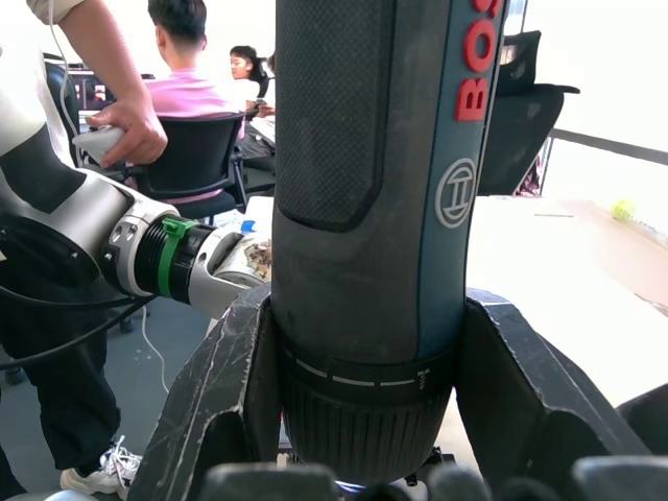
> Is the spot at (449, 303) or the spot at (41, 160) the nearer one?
the spot at (449, 303)
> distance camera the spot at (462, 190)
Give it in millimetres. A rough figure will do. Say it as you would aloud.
sixty-five millimetres
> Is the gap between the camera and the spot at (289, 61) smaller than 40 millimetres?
no
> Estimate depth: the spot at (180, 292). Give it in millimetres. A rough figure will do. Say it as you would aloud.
two hundred fifty-seven millimetres
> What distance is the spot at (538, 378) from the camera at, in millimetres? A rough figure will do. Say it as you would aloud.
sixty millimetres
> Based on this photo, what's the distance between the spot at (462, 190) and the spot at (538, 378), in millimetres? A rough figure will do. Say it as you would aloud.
thirty millimetres
